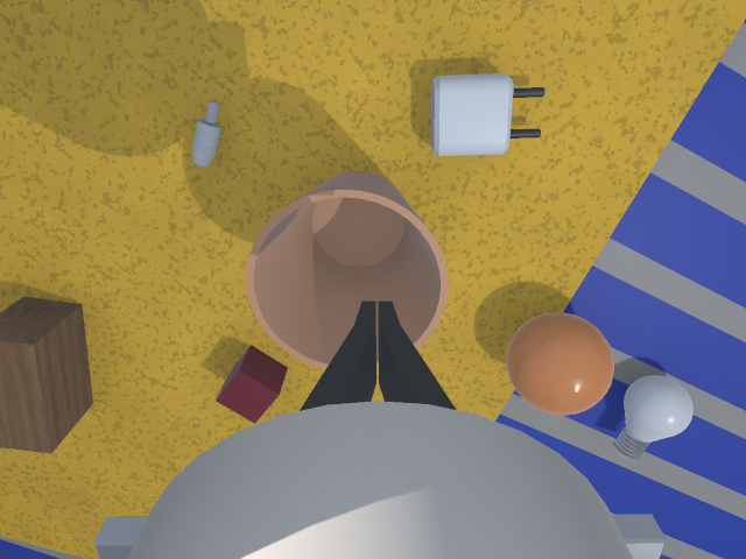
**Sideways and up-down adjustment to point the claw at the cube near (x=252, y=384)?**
2.9 in to the left, 3.7 in down.

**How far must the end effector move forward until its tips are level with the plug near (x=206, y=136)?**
4.5 in.

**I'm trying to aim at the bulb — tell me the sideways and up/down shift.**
6.3 in to the right, 4.3 in down.

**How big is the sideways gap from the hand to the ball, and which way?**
3.7 in to the right.

